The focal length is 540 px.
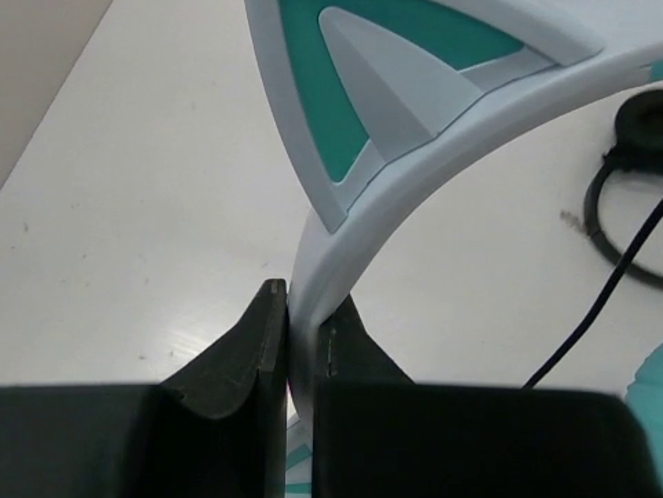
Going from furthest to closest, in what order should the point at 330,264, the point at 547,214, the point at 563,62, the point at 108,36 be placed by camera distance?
the point at 108,36 > the point at 547,214 > the point at 330,264 > the point at 563,62

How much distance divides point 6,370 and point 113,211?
0.17 metres

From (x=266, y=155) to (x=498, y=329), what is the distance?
0.27 m

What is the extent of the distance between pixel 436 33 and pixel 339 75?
16 mm

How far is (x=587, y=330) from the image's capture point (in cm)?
44.3

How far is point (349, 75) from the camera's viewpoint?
8.4cm

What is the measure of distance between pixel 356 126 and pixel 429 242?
1.320ft

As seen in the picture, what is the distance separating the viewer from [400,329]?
1.499ft

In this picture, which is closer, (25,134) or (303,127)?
(303,127)

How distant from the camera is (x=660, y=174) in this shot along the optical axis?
48.1cm

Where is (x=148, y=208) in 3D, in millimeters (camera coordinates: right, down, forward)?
(-176, -38, 518)

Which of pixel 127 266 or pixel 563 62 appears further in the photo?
pixel 127 266

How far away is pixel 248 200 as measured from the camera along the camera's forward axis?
1.680ft

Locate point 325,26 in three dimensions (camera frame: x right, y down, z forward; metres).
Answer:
(-0.001, -0.033, 0.079)

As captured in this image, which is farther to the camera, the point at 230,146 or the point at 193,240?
the point at 230,146

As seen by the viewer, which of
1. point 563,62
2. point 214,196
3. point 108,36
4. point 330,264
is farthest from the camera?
point 108,36

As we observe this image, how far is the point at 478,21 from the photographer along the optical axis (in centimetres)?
7.6

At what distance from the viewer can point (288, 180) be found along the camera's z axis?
0.52 metres

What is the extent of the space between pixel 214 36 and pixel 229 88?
7.6cm

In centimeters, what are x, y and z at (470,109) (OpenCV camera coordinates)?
(2.2, -2.2, 8.3)

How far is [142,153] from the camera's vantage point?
54.1cm

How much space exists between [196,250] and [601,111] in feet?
1.34

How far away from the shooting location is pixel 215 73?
1.871 feet
